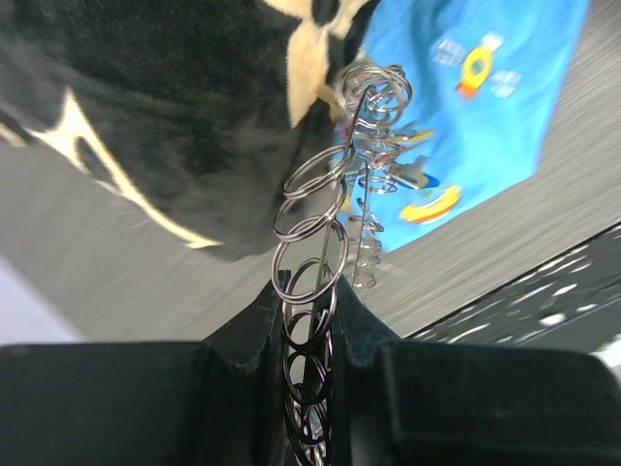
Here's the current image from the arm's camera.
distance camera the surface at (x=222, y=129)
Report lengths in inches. 8.7 inches
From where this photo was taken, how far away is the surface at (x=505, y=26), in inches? 11.0 inches
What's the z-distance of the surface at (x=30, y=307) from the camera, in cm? 58.9 centimetres
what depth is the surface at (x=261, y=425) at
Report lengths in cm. 6.4 centimetres
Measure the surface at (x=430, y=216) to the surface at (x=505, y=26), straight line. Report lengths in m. 0.159 metres
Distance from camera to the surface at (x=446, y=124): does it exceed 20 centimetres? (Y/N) Y
